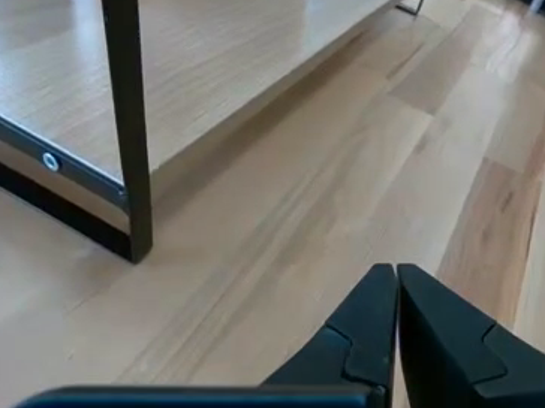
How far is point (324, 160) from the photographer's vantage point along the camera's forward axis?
0.282 m

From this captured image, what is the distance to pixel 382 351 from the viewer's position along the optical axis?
6.4 cm

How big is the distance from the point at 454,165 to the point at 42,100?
0.749 ft

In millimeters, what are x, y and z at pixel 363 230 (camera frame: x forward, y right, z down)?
(247, 47, 14)

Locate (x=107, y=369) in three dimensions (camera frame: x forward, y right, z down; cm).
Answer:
(18.0, -5.6, 5.8)

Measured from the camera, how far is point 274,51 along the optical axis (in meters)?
0.272

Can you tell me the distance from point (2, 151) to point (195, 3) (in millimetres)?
131

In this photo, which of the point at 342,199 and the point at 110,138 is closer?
the point at 110,138

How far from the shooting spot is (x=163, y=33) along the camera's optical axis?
26.3cm

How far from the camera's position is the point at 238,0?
30.9 centimetres

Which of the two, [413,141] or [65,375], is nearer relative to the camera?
[65,375]

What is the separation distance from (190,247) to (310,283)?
55 mm

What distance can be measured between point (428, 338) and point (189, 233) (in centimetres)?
16.7

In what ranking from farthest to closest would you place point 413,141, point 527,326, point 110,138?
point 413,141 → point 527,326 → point 110,138

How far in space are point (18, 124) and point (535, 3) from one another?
0.608 metres

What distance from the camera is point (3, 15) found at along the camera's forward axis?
246 mm

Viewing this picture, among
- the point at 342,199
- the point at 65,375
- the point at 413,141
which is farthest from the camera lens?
the point at 413,141

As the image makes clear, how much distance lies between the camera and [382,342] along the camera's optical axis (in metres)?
0.067

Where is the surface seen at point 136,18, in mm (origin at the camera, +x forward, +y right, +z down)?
(134, -35, -49)

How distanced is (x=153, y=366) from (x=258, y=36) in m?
0.186

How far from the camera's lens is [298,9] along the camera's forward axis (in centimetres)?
31.7

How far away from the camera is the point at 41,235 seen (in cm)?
21.6

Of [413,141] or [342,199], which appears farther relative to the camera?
[413,141]
